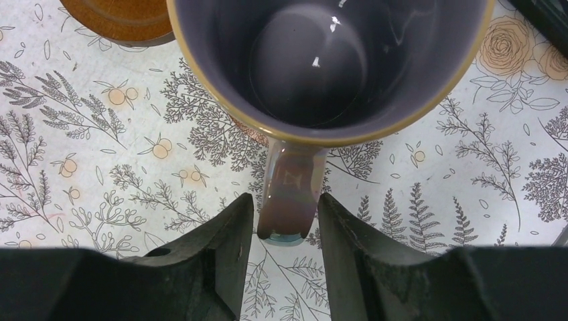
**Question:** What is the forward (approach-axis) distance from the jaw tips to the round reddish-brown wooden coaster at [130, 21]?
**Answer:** 4.3 in

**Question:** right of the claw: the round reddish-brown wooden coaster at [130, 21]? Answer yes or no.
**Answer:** No

